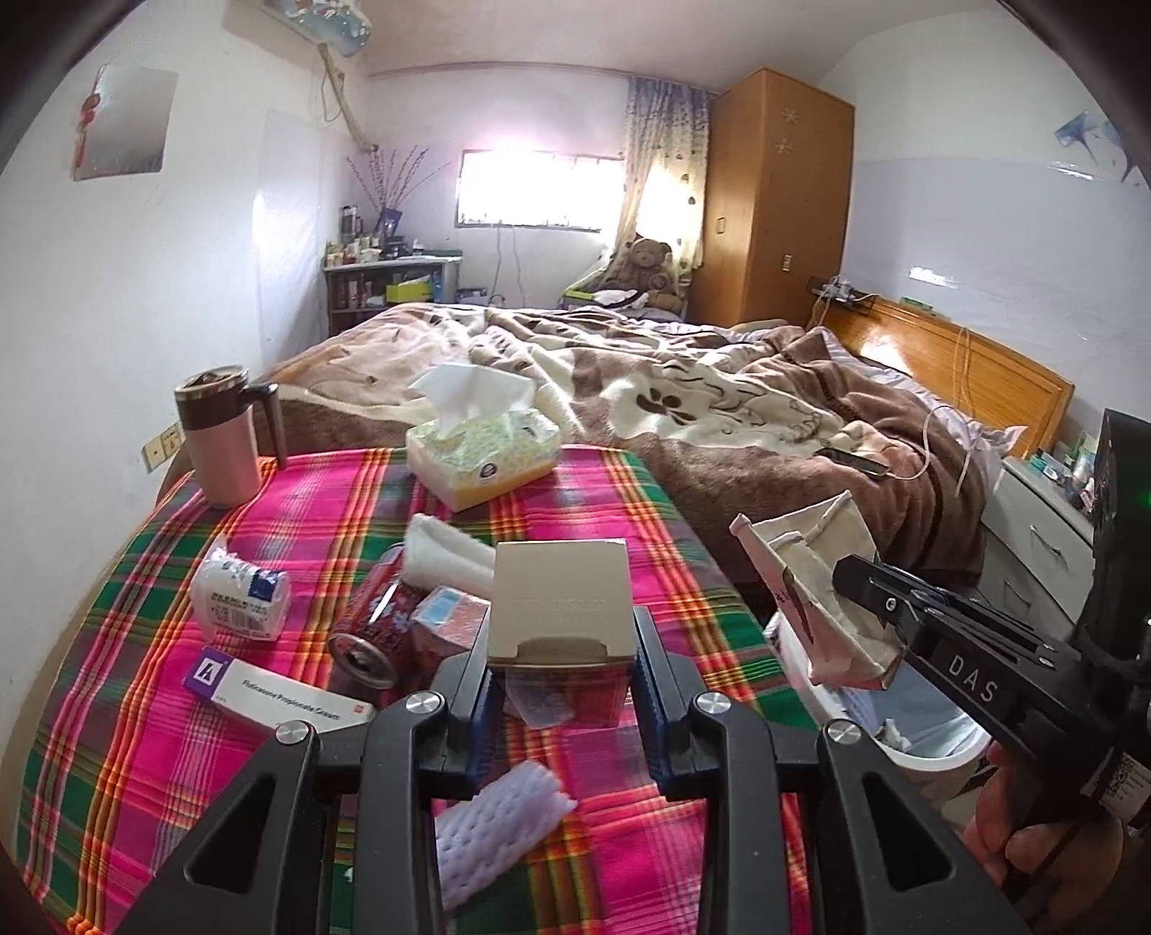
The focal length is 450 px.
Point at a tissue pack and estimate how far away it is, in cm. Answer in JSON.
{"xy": [481, 459], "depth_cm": 39.2}
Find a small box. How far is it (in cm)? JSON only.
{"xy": [561, 624], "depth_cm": 9.1}
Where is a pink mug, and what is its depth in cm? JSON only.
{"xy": [214, 400], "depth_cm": 31.0}
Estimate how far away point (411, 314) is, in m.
1.387
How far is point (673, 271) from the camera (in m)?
2.367
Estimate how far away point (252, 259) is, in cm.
125.6
